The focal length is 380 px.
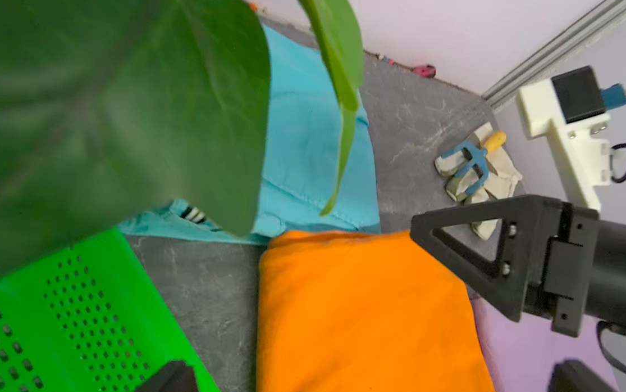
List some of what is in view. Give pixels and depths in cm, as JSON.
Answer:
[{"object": "orange pants", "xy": [378, 359], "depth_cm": 35.3}]

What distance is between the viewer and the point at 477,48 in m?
0.666

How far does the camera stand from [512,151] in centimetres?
75.5

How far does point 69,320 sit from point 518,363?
18.24 inches

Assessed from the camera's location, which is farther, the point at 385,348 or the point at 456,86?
the point at 456,86

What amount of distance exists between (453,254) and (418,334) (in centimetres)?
20.2

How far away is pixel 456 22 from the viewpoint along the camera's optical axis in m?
0.605

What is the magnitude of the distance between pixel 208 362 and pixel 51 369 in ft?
0.325

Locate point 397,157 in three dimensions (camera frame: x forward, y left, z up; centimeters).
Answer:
(53.9, -12.7, 5.4)

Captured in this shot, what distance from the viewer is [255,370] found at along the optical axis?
333 millimetres

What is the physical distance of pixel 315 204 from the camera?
39.5 cm

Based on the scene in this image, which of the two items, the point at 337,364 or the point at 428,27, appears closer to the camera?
the point at 337,364

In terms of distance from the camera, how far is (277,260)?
13.38 inches

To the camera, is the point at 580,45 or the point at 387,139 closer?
the point at 387,139

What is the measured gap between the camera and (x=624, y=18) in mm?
585

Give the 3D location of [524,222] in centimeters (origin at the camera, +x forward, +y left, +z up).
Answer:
(18.7, -11.2, -1.3)

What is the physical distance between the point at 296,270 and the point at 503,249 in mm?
189

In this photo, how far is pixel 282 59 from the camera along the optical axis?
0.421m
